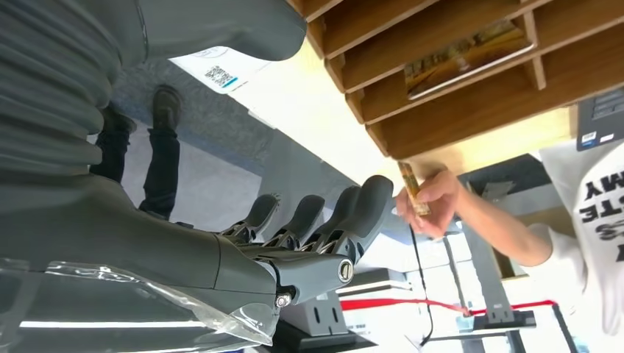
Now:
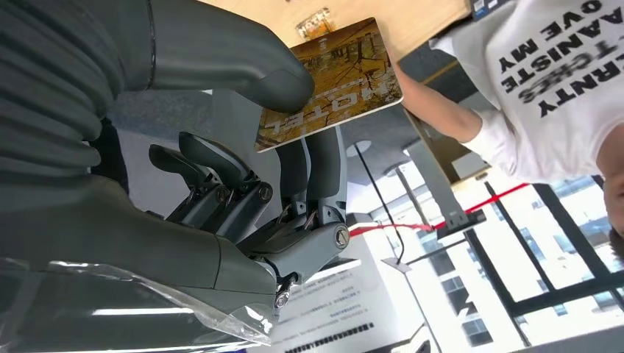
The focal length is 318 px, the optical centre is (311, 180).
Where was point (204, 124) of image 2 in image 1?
[260, 154]
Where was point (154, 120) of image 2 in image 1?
[216, 141]
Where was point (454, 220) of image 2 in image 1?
[497, 314]
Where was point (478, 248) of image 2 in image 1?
[519, 351]
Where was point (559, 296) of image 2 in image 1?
out of view
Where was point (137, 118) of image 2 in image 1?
[202, 136]
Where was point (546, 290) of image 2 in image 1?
out of view
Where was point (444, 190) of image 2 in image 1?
[492, 277]
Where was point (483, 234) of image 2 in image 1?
[528, 336]
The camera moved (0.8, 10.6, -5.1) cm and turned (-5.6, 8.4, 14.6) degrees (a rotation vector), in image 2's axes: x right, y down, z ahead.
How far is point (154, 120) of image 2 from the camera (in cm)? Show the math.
Match in image 1: (216, 141)
Lens distortion: small
Corrected for the turn = (216, 141) rotated by (5.6, -8.4, -14.6) degrees = (150, 139)
Parallax in y = 139 - 120 = 19 px
Pixels from centre = 139 - 180 = -41 px
Depth = (focal length * move down - pixels from centre * move ahead) / parallax = (318 * 10.6 - (-41) * (-5.1)) / 19 = (3370.8 - 209.1) / 19 = 3161.7 / 19 = 166.4 cm
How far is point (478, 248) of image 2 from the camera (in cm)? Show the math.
Match in image 1: (519, 351)
Lens distortion: small
Corrected for the turn = (519, 351) rotated by (5.6, -8.4, -14.6) degrees = (480, 256)
Parallax in y = 256 - 248 = 8 px, too small to triangulate
Depth by eye ~ 496.3 cm
